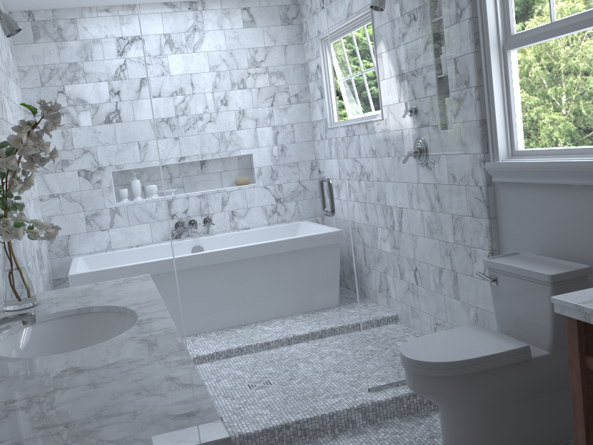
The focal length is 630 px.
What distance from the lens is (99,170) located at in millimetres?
6703

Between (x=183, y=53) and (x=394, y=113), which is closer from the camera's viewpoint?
(x=394, y=113)

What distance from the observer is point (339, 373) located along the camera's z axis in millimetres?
5036

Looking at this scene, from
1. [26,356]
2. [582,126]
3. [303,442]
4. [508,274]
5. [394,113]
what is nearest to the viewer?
[26,356]

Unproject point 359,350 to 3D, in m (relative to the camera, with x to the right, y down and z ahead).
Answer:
(0.54, 1.09, 5.42)

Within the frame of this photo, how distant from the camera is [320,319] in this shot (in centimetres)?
583

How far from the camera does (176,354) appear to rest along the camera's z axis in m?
1.49

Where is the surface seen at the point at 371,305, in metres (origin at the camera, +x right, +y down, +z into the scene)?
(0.73, 0.81, 6.21)

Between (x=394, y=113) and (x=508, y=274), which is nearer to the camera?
(x=508, y=274)

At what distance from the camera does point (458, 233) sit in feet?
18.7

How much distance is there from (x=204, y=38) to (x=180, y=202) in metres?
2.07

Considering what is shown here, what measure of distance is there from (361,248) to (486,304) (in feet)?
4.55

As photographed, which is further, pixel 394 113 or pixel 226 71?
pixel 226 71

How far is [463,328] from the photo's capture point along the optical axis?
2.74m

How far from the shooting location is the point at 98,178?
6.68 metres

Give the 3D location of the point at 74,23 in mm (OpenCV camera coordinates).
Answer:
(-2563, -2303, 7229)

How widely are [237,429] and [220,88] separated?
5.02 meters

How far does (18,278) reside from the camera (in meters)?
2.19

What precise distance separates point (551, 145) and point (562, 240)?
11996 mm

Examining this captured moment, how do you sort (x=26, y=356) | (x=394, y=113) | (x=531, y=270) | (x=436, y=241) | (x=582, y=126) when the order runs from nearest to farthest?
(x=26, y=356) < (x=531, y=270) < (x=436, y=241) < (x=394, y=113) < (x=582, y=126)

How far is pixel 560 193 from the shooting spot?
2.69m

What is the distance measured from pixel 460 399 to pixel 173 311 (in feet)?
12.1

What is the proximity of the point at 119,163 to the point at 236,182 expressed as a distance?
126 cm
